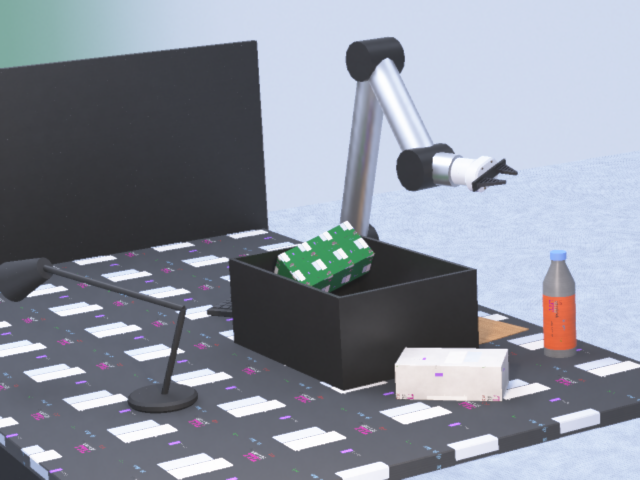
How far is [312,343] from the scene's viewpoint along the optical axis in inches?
121.15

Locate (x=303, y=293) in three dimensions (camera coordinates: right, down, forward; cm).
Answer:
(-3.0, 9.7, 307.6)

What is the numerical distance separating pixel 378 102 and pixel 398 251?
12.47 inches

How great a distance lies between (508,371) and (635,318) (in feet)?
10.374

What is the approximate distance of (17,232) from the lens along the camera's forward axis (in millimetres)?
4018

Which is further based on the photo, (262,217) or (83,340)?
(262,217)

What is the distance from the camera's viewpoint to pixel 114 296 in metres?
3.746

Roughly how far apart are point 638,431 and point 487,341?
1.801 metres

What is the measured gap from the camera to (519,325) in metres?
3.358

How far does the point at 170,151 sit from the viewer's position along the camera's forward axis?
4178 millimetres

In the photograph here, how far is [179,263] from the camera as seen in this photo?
13.183ft

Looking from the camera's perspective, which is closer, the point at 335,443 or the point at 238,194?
the point at 335,443

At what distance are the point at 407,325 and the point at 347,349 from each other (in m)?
0.131

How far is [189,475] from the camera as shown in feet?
8.663

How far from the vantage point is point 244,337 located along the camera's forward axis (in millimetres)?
3302

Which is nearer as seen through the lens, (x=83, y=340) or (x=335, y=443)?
(x=335, y=443)

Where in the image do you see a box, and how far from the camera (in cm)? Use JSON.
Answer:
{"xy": [327, 259], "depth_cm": 326.1}

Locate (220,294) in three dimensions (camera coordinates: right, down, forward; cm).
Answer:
(-21.7, 11.9, 371.5)
